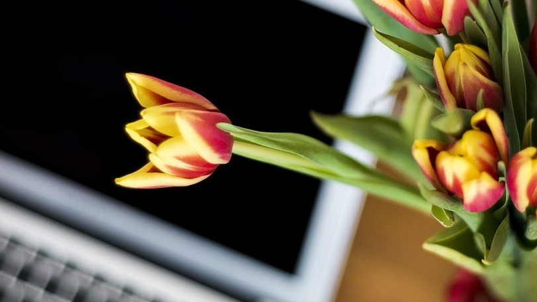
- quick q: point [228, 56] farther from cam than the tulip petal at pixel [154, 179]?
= yes
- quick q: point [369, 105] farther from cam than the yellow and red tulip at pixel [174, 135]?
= yes
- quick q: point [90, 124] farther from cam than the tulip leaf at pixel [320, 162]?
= yes
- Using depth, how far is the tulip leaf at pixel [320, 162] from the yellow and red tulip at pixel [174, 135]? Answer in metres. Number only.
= 0.092
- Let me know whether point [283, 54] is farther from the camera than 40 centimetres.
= yes
